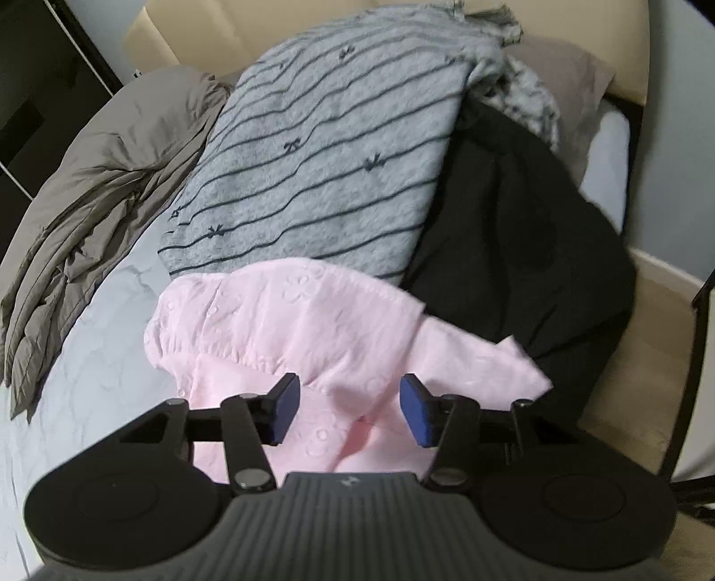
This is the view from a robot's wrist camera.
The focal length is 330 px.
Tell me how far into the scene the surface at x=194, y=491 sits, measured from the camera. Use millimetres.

roughly 49 millimetres

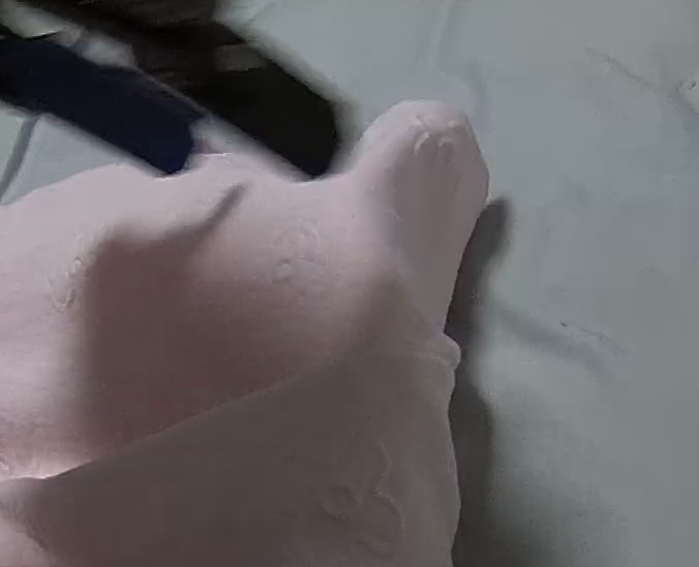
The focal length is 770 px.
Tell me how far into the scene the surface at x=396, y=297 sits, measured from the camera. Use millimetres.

roughly 190 millimetres

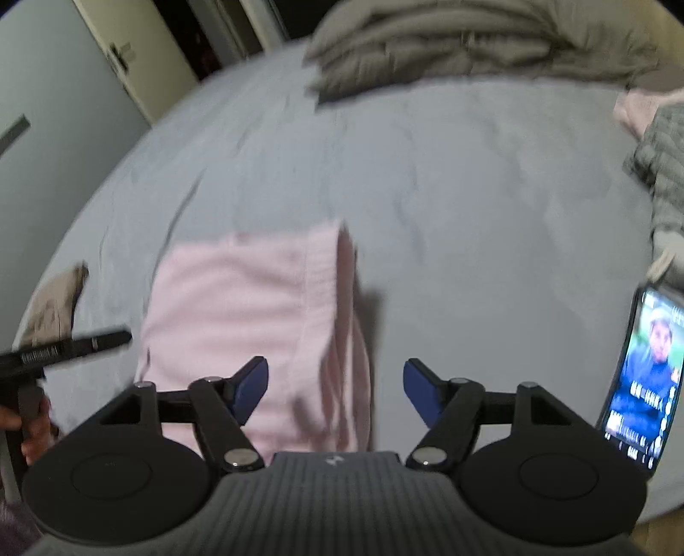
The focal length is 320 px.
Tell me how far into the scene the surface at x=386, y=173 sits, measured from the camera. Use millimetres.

roughly 373 millimetres

